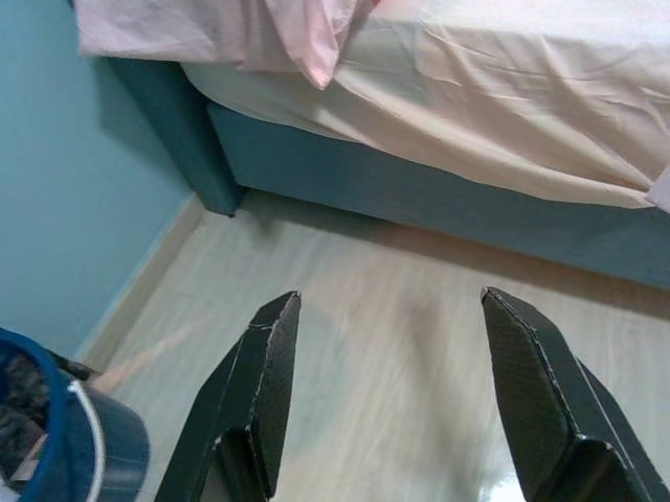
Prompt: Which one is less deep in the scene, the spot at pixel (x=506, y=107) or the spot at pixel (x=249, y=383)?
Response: The spot at pixel (x=249, y=383).

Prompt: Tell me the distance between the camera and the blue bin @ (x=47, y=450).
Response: About 45.2cm.

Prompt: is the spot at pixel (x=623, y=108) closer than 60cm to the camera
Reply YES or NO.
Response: YES.

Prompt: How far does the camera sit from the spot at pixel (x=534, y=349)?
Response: About 8.2cm.

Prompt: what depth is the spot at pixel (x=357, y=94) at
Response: About 52.9cm.

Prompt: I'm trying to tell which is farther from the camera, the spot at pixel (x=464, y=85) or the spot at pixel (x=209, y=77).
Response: The spot at pixel (x=209, y=77).

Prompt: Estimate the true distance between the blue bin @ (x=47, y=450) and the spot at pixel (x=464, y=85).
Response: About 61.6cm.

